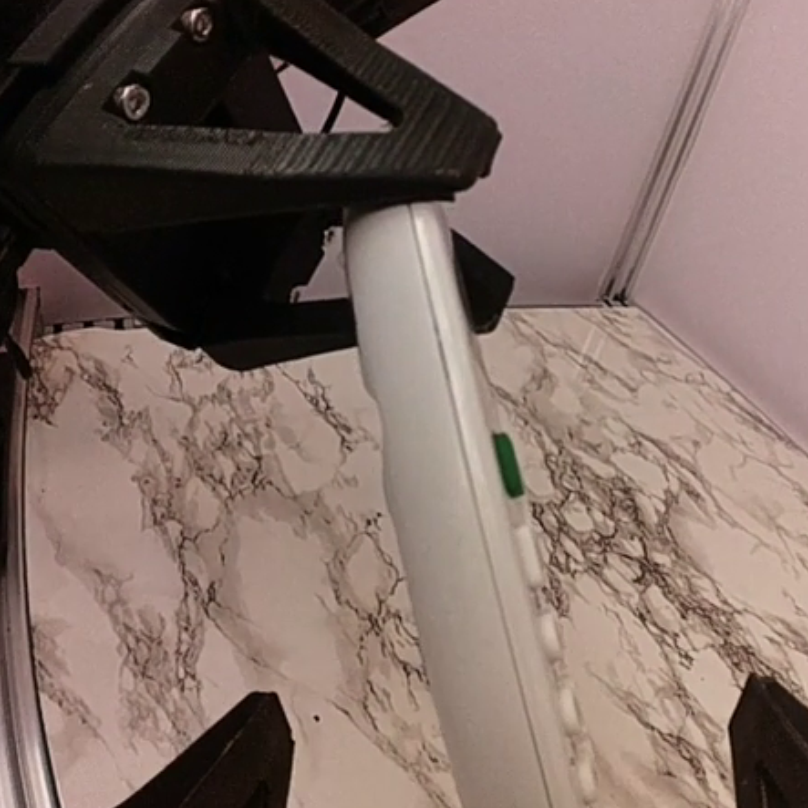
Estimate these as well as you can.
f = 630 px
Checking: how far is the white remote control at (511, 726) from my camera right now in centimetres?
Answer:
7.6
